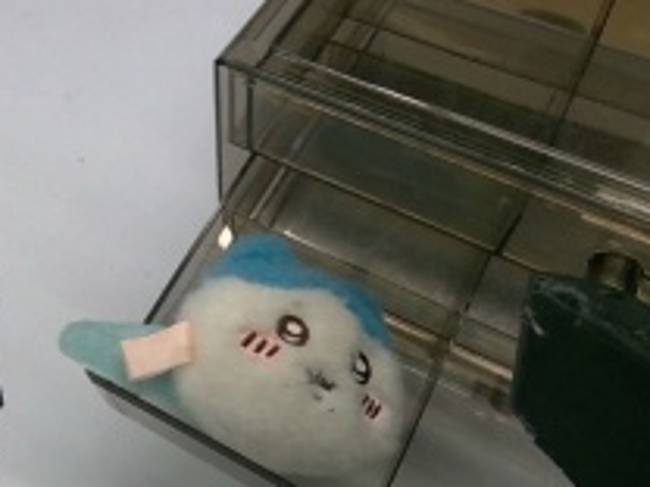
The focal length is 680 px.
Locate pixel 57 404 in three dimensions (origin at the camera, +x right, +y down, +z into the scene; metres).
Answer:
(-0.090, 0.055, 0.217)

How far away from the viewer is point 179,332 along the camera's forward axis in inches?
6.17

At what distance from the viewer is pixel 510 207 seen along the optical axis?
16.7 cm

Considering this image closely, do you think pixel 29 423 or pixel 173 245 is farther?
pixel 173 245

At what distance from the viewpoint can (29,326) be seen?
9.10 inches

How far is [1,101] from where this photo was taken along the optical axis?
0.288 m

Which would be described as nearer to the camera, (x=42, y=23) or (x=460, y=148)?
(x=460, y=148)

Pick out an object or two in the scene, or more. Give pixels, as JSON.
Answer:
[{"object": "small drawer box", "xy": [564, 92]}]

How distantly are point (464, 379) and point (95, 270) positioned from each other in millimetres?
136

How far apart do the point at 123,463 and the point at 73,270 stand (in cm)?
7.7

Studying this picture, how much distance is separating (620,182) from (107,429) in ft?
0.533

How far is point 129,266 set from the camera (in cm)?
24.9

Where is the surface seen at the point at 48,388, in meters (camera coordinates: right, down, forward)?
(-0.095, 0.050, 0.219)

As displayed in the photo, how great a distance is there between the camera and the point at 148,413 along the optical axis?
160 millimetres

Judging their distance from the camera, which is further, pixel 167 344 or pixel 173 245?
pixel 173 245

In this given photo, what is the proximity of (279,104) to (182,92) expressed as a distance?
143 millimetres

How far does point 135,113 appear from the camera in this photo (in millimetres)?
291

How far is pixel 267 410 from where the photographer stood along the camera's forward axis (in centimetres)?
15.5
